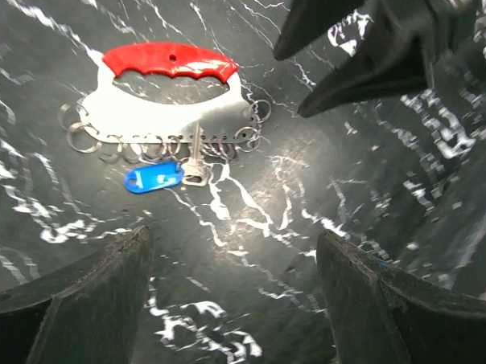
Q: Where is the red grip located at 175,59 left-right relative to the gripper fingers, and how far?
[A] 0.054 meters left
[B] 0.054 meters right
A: A
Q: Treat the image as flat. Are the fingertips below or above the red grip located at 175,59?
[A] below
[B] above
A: A
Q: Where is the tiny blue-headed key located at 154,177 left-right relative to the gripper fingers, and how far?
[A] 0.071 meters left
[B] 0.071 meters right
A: A
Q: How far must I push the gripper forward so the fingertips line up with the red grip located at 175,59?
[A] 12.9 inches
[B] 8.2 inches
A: B
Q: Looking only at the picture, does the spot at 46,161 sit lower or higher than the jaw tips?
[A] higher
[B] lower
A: A
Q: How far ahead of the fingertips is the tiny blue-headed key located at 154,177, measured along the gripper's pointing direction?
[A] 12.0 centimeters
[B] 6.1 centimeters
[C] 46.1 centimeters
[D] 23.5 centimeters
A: A
